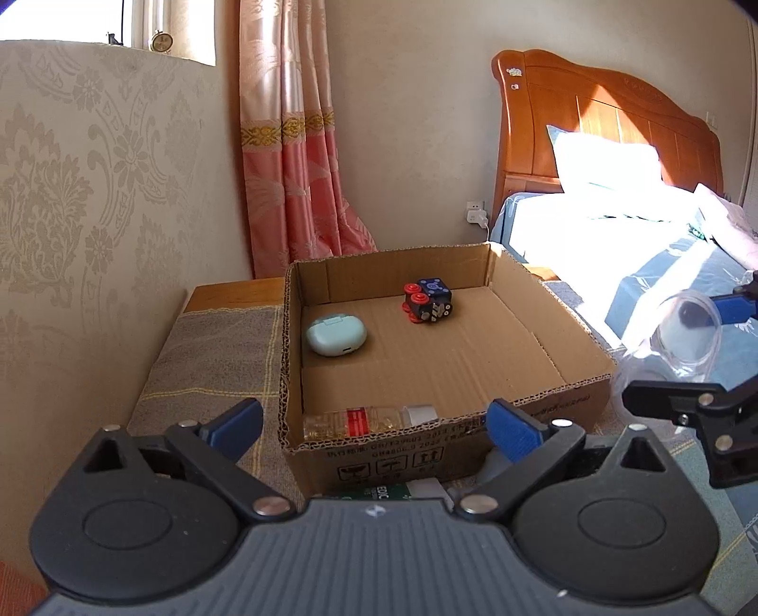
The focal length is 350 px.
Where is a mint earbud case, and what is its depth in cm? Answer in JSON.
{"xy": [335, 335], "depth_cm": 33.6}
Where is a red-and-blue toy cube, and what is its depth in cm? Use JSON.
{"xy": [428, 307], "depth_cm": 37.4}
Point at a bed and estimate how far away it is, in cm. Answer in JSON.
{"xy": [663, 266], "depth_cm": 79.0}
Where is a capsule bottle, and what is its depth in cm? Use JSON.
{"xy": [367, 421], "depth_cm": 22.9}
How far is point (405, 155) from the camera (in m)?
1.346
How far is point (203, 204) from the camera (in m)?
0.562
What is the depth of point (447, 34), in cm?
105.6
